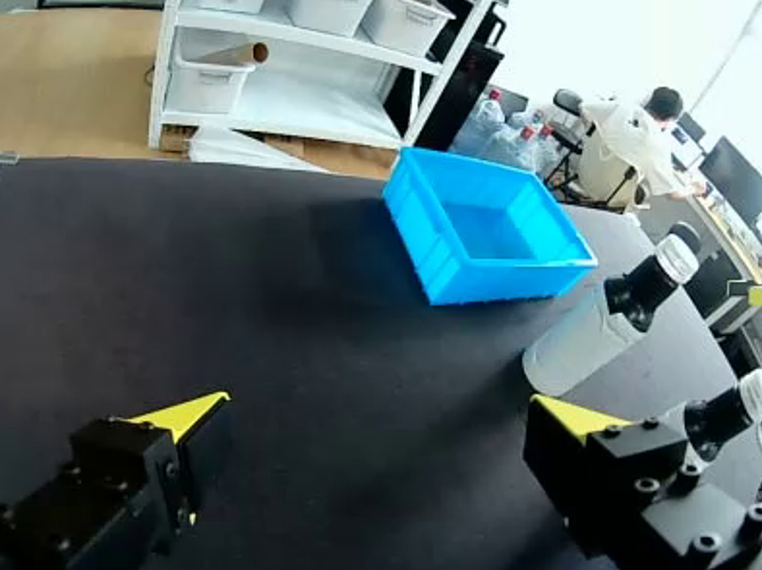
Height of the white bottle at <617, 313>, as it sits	191 mm
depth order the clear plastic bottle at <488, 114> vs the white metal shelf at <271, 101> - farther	the clear plastic bottle
